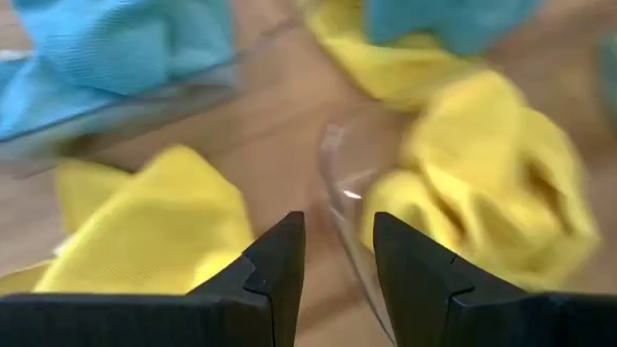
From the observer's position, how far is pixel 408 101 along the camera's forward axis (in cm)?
29.4

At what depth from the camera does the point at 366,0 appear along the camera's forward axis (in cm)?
26.1

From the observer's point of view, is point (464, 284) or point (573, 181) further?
point (573, 181)

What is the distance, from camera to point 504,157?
0.23 meters

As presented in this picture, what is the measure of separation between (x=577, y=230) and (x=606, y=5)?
0.28 meters

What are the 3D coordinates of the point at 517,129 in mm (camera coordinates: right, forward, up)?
(146, 232, 31)

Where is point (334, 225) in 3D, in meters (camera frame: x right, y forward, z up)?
(0.021, 0.273, -0.042)

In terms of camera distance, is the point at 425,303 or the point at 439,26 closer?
the point at 425,303

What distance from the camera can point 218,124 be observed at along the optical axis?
0.878 feet

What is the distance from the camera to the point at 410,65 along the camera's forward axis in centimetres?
29.3

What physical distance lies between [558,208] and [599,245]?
0.437 feet

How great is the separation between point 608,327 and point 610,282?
38.2 centimetres

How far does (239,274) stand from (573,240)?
0.26 m

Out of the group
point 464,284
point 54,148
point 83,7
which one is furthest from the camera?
point 54,148

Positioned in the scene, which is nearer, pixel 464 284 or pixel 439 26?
pixel 464 284

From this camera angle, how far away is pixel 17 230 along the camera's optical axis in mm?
233

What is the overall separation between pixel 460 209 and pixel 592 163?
0.22 meters

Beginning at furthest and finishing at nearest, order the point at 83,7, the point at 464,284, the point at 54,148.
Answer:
the point at 54,148
the point at 83,7
the point at 464,284

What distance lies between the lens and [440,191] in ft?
0.74

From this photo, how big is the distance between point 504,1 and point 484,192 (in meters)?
0.20

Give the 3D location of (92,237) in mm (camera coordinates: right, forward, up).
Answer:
(-133, 208, -39)

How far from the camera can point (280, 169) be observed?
27.2 centimetres

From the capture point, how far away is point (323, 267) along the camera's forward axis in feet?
0.88
